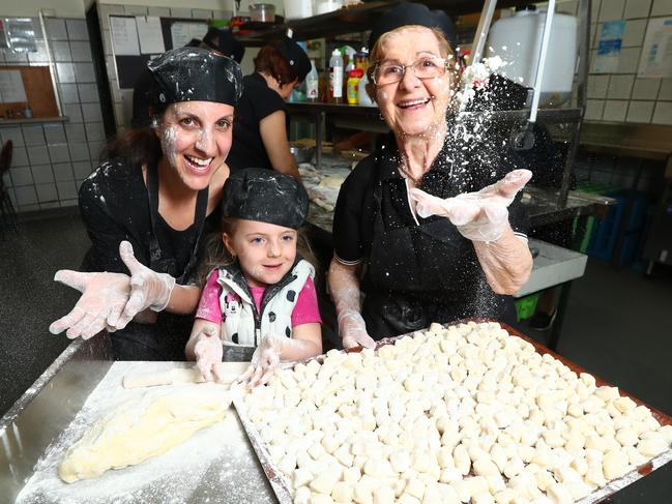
<question>For this image, determine the depth of the plastic bottle at column 336, row 77. (in meters) Number only.</question>
<answer>2.12</answer>
<question>Tell me the distance from the viewpoint to the white latex glove at column 476, row 207. (in meters) Number only.</question>
<answer>1.06</answer>
<question>How far is the white latex glove at column 476, row 207 away from the dough on tray at column 143, row 431, in meters? Number only.</question>
<answer>0.68</answer>
